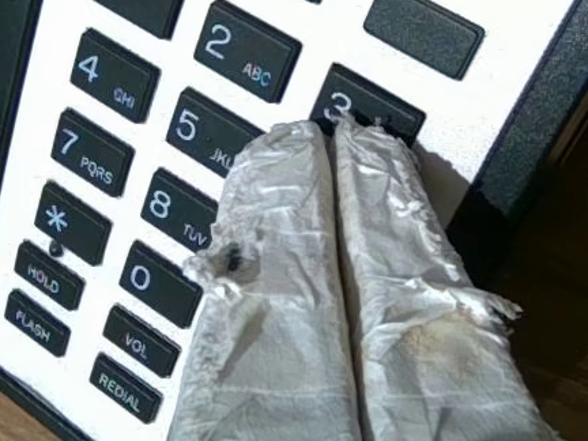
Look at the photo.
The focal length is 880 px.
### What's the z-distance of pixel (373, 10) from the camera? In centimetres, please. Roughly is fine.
Close to 12 centimetres.

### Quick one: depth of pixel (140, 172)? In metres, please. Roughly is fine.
The depth is 0.14 metres.

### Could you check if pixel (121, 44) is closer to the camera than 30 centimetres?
yes

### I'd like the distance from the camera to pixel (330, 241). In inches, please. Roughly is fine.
Somewhere near 4 inches.

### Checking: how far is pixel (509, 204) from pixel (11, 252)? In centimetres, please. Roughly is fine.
Around 9 centimetres, point to point.

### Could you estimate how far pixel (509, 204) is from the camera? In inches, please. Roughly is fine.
Pixel (509, 204) sits about 5 inches away.

